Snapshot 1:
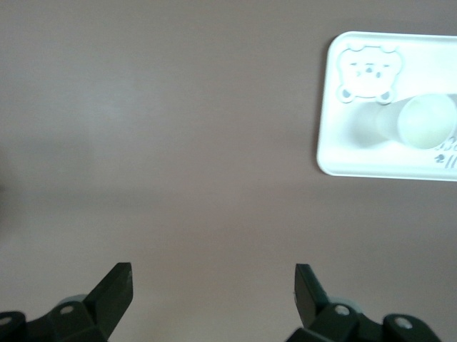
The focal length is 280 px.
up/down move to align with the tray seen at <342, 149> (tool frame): Up by 0.076 meters.
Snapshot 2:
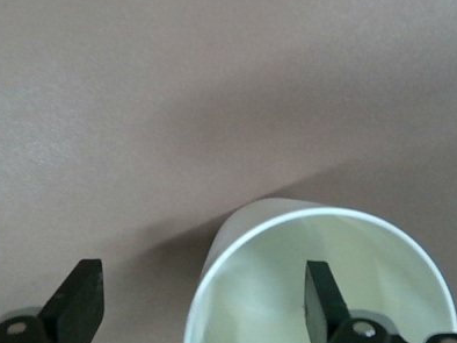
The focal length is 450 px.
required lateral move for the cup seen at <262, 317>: Right.
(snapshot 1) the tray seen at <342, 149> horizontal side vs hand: Right.
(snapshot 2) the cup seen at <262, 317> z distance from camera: 0.203 meters.
